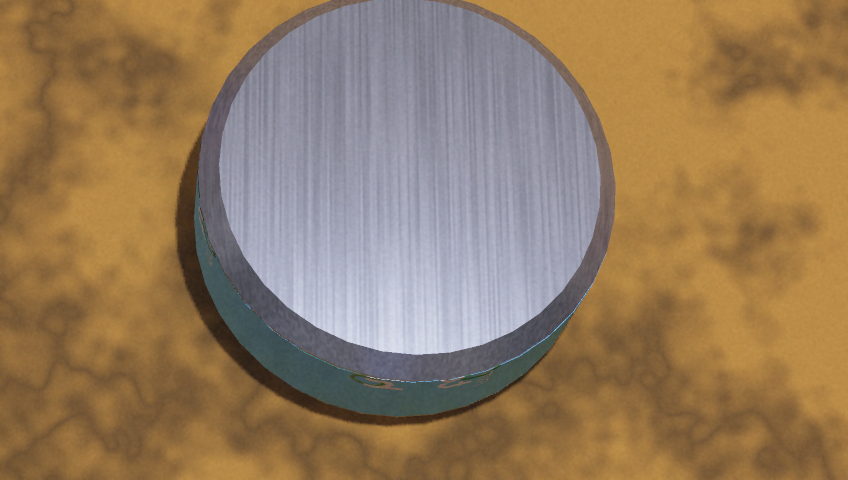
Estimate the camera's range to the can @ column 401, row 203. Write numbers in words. forty centimetres
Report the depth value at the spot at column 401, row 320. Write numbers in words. thirty-nine centimetres
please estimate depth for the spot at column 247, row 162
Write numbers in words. forty centimetres
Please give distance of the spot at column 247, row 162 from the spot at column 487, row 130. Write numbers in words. five centimetres
